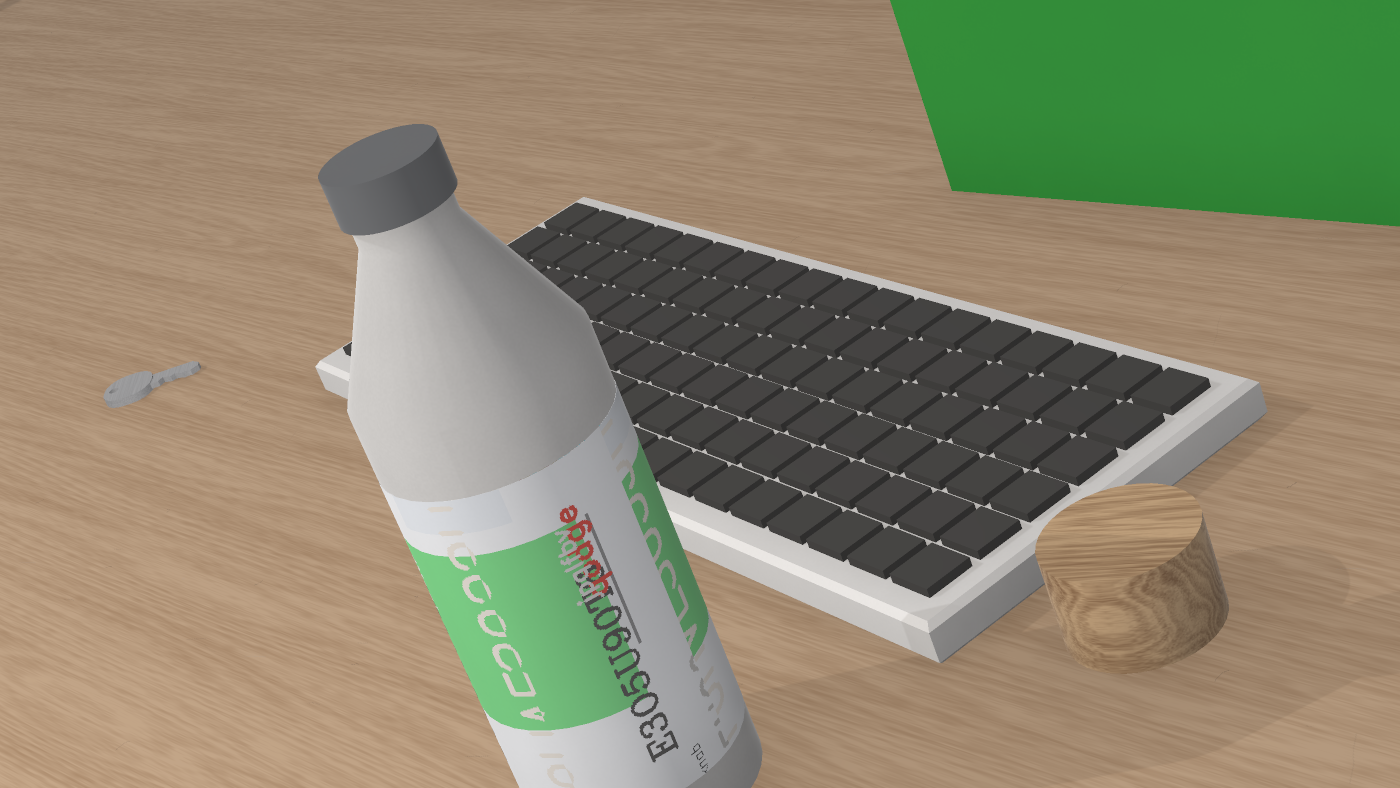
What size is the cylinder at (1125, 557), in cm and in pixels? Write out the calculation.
Physical size: about 5.1 cm
Opposite edges: (1105, 490), (1160, 667)
Size in pixels = sqrt((1160 - 1105)^2 + (667 - 490)^2) = 185 px
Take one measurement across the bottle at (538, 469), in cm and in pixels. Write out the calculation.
Physical size: about 6.2 cm
Opposite edges: (399, 527), (634, 431)
Size in pixels = sqrt((634 - 399)^2 + (527 - 431)^2) = 254 px
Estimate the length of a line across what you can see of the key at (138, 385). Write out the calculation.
Physical size: about 4.0 cm
Opposite edges: (104, 399), (198, 362)
Size in pixels = sqrt((198 - 104)^2 + (399 - 362)^2) = 101 px
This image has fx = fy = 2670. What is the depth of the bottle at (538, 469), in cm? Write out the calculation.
Distance = focal length * physical size / size in pixels = 2670 * 6.2 / 254 = 65.2 cm
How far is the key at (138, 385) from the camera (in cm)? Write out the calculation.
Distance = focal length * physical size / size in pixels = 2670 * 4.0 / 101 = 105.7 cm
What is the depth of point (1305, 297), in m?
0.82
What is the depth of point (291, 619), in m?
0.86
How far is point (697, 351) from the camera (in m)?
0.89
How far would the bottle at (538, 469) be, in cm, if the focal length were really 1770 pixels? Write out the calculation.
Distance = focal length * physical size / size in pixels = 1770 * 6.2 / 254 = 43.2 cm
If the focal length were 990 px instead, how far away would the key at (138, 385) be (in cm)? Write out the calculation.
Distance = focal length * physical size / size in pixels = 990 * 4.0 / 101 = 39.2 cm
